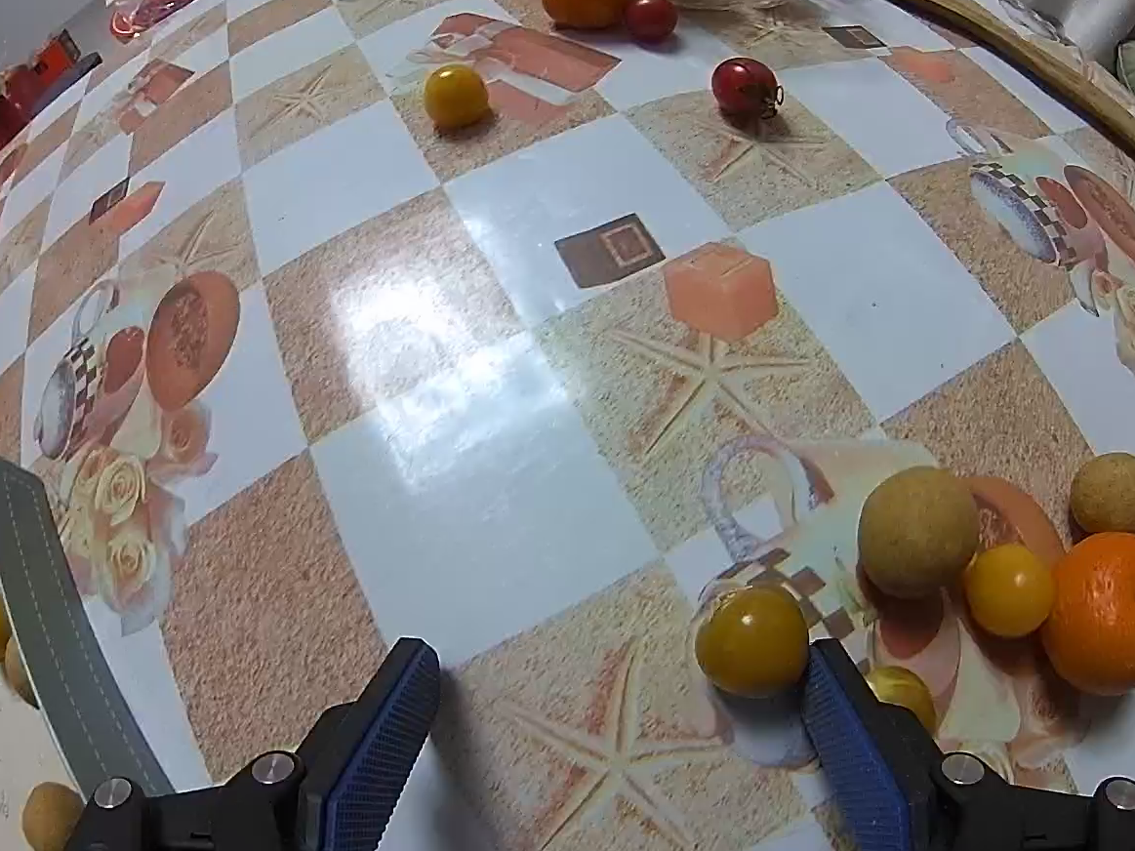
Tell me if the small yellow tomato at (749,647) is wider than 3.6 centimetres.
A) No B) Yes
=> A
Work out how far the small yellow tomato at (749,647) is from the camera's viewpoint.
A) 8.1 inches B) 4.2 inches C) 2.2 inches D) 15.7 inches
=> B
